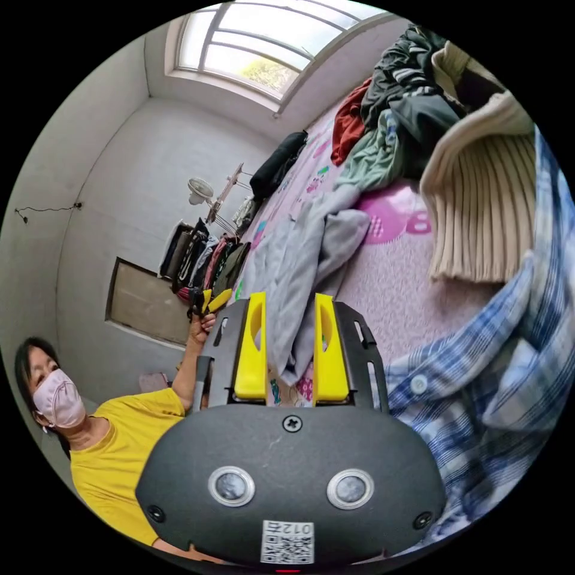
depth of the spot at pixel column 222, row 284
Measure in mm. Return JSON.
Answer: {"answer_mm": 768}
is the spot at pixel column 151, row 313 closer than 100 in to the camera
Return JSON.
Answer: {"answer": true}
